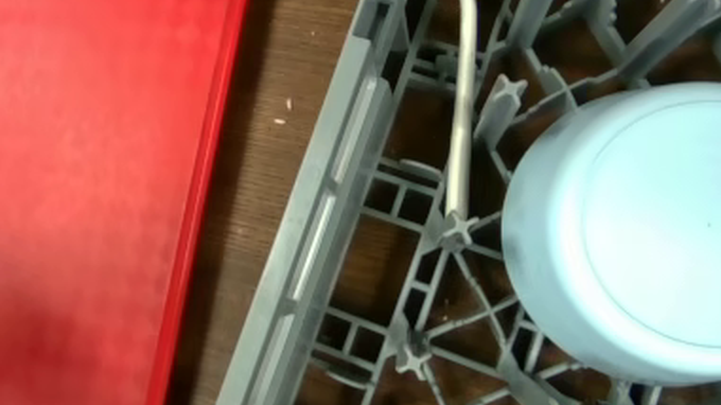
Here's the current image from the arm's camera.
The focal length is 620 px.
Query: What margin of depth does the thin white stick at (462, 36) have over the spot at pixel (720, 180)?
(a) 9 cm
(b) 4 cm
(c) 6 cm
Result: (c) 6 cm
Query: Tell me which of the upturned white bowl at (710, 226) and the grey dishwasher rack at (322, 245) sits nearer to the lens.
(a) the upturned white bowl
(b) the grey dishwasher rack
Result: (a) the upturned white bowl
Query: Find the real distance, not the image one, between the grey dishwasher rack at (322, 245) and the upturned white bowl at (710, 226).
(a) 7 cm
(b) 14 cm
(c) 3 cm
(d) 2 cm
Result: (b) 14 cm
Query: In this picture, how far from the camera is the spot at pixel (651, 80)?
(a) 18 cm
(b) 55 cm
(c) 31 cm
(d) 98 cm
Result: (c) 31 cm
Query: Estimate how far from the lens the spot at pixel (566, 67) is.
(a) 46 cm
(b) 32 cm
(c) 22 cm
(d) 66 cm
Result: (b) 32 cm
Query: Which is nearest the camera out of the spot at pixel (116, 129) and the spot at pixel (527, 167)?
(a) the spot at pixel (116, 129)
(b) the spot at pixel (527, 167)
Result: (b) the spot at pixel (527, 167)
